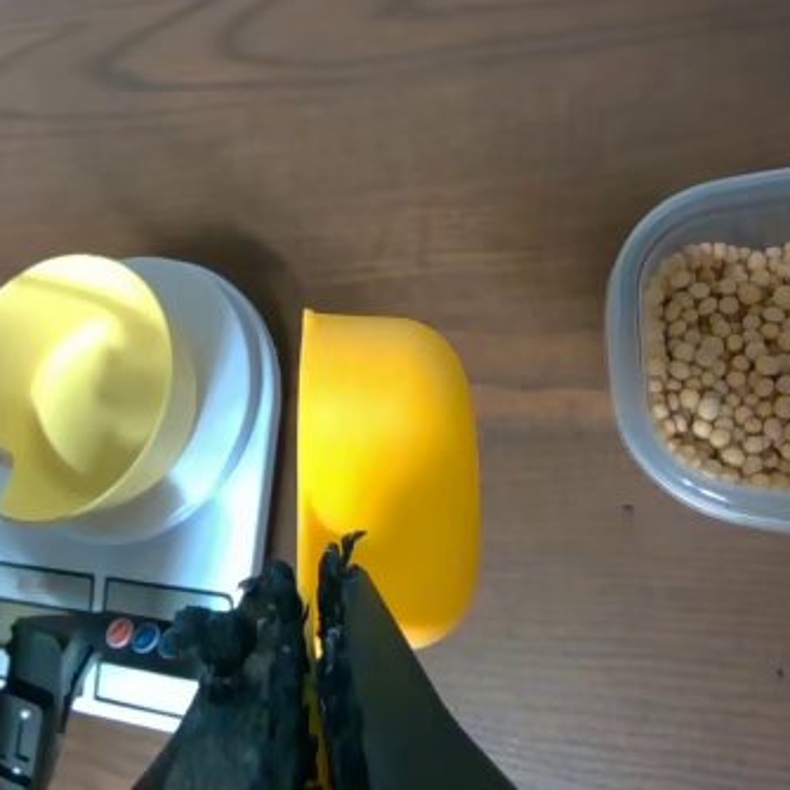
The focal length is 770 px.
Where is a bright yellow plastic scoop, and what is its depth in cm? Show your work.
Position in the image: (385, 437)
Edges: (298, 479), (477, 479)
Size in the image = 477 - 298 = 179 px
True size ≈ 2.8 cm
Distance = focal length × true size / size in the image = 770 × 2.8 / 179 = 12.0 cm
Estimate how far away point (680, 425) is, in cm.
25.4
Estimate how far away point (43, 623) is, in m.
0.27
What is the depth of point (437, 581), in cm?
11.0
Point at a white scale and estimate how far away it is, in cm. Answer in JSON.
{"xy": [145, 557], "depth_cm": 35.6}
